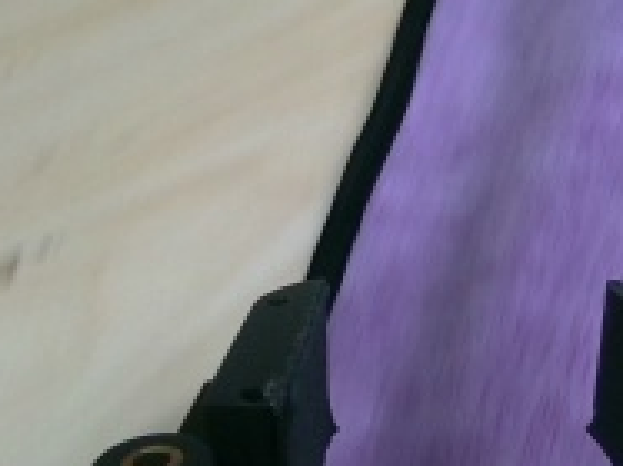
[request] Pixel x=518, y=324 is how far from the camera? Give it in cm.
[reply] Looks like 15.9 centimeters.
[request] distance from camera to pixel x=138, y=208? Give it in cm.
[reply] Maybe 18.2 centimeters.
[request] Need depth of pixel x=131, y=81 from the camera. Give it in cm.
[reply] 20.5 centimeters.
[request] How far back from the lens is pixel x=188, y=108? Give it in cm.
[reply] That's 20.0 centimeters.
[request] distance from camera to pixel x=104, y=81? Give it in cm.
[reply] I'd say 20.5 centimeters.
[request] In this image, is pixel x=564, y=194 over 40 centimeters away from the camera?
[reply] no
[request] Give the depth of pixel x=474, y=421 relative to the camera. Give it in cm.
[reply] 14.5 centimeters from the camera.
